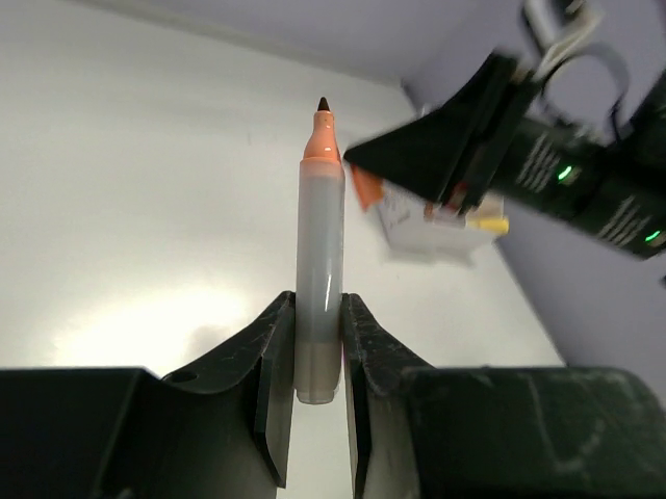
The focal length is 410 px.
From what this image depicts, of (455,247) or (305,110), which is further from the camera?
(455,247)

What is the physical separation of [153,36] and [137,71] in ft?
0.243

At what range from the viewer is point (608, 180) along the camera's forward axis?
22.4cm

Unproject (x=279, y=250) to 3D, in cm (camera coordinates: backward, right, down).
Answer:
(-44.9, -6.2, -0.6)

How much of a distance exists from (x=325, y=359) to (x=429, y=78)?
0.924 metres

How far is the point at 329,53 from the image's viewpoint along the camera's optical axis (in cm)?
75.1

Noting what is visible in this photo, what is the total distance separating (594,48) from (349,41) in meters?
0.418

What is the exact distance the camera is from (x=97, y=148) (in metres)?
0.382

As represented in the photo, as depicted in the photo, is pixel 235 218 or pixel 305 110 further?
pixel 305 110

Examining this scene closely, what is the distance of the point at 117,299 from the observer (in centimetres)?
32.7

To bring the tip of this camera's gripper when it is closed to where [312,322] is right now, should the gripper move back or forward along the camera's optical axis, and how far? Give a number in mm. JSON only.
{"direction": "back", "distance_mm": 23}

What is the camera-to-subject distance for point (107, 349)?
1.004ft

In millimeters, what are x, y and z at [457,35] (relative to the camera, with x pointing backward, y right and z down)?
(-853, 256, -464)

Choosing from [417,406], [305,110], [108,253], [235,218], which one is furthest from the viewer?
[305,110]

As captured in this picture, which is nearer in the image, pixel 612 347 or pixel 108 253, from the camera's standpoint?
pixel 108 253

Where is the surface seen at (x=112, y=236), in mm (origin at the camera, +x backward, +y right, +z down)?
(-350, -193, -16)

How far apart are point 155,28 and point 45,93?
19.1 cm

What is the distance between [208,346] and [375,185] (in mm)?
199

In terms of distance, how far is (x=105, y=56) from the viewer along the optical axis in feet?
1.443

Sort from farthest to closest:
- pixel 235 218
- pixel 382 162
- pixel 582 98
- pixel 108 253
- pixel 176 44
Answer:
pixel 582 98 → pixel 176 44 → pixel 235 218 → pixel 108 253 → pixel 382 162

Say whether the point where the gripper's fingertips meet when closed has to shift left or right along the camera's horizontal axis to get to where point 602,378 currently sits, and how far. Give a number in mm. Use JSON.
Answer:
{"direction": "right", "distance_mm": 30}

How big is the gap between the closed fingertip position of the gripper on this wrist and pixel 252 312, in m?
0.257

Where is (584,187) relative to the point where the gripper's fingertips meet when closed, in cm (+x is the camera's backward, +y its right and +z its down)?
(-8.2, 14.8, -5.5)

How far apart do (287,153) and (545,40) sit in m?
0.349

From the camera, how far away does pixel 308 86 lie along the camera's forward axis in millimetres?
641

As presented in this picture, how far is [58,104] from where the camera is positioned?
381mm

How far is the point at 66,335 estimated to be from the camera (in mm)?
295
